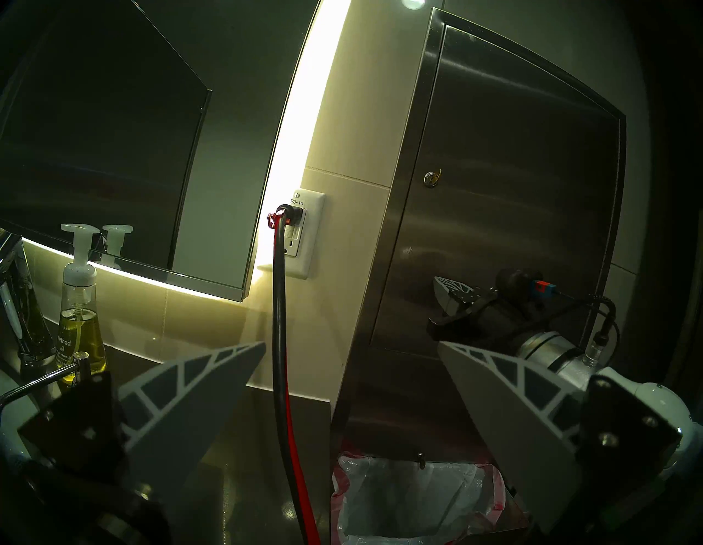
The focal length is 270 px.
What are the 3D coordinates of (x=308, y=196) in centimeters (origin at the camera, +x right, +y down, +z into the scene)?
(-5.7, -10.6, 36.0)

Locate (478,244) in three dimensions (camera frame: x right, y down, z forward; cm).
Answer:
(19.1, -4.4, 38.8)

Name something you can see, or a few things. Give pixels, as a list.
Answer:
- dispenser [80, 337]

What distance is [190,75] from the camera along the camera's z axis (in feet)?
0.915

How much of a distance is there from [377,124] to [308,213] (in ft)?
0.518

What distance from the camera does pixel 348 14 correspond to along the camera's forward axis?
0.332m

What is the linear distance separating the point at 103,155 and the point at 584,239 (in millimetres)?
741

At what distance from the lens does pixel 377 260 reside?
379 mm

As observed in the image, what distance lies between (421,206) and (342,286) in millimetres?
160

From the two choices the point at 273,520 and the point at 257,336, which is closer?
the point at 273,520

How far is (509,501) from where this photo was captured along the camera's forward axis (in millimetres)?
454

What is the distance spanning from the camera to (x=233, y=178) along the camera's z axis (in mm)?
303

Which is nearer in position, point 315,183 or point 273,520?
point 273,520

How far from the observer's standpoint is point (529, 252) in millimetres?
397

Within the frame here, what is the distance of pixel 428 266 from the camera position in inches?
15.23

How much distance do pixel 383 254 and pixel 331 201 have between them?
105 millimetres

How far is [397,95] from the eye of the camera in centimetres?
35.4
